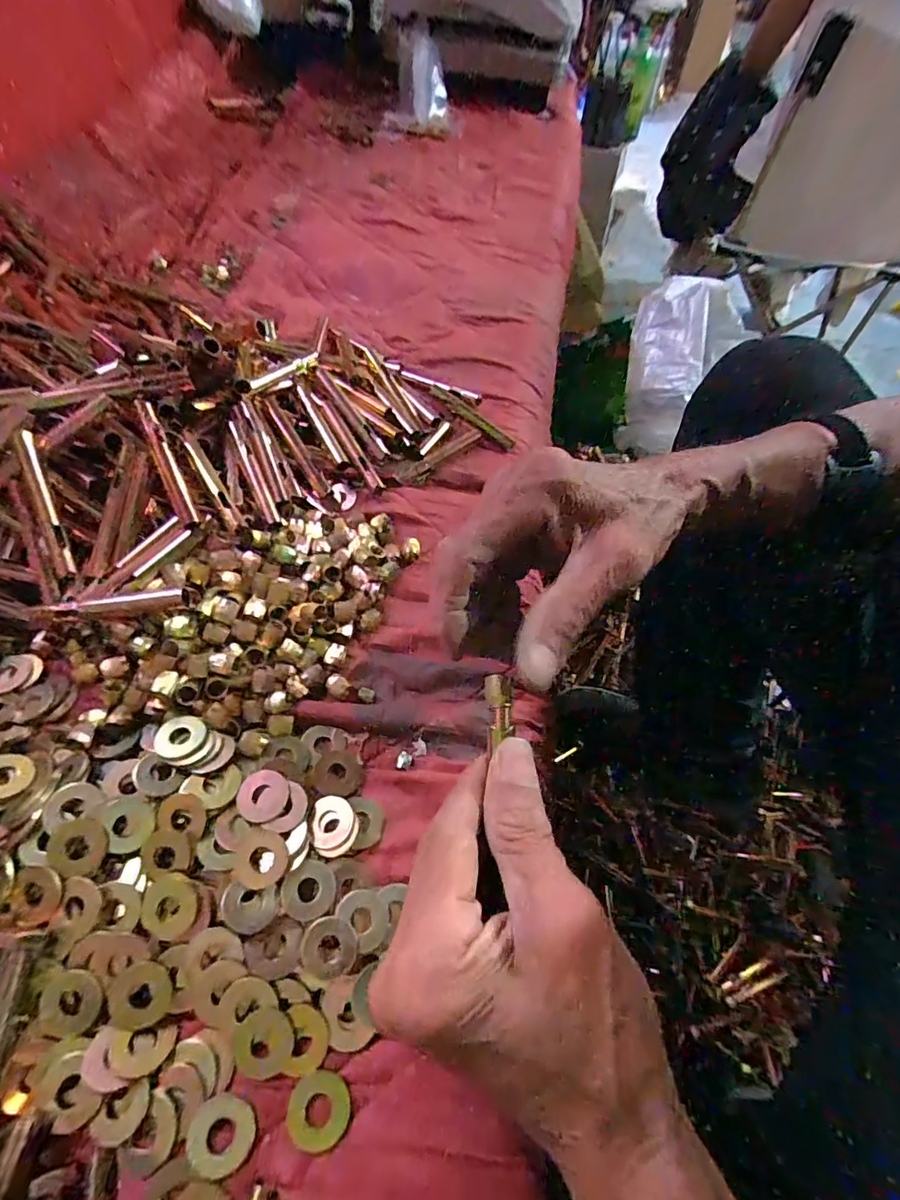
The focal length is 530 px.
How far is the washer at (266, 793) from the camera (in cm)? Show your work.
Opposite edges: (262, 770), (262, 824)
Physical size ≈ 2.7 cm
Apparent size = 824 − 770 = 54 px
Depth = focal length × physical size ÷ apparent size = 530 × 2.7 ÷ 54 = 26.5 cm
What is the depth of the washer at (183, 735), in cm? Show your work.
Opposite edges: (153, 738), (208, 738)
Physical size ≈ 2.8 cm
Apparent size = 208 − 153 = 55 px
Depth = focal length × physical size ÷ apparent size = 530 × 2.8 ÷ 55 = 27.0 cm
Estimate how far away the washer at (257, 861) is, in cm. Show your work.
Opposite edges: (259, 827), (259, 890)
Physical size ≈ 3.0 cm
Apparent size = 890 − 827 = 63 px
Depth = focal length × physical size ÷ apparent size = 530 × 3.0 ÷ 63 = 25.2 cm
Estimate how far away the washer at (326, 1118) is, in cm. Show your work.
Opposite edges: (319, 1069), (318, 1155)
Physical size ≈ 3.4 cm
Apparent size = √((319 − 318)² + (1155 − 1069)²) = 86 px
Depth = focal length × physical size ÷ apparent size = 530 × 3.4 ÷ 86 = 21.0 cm
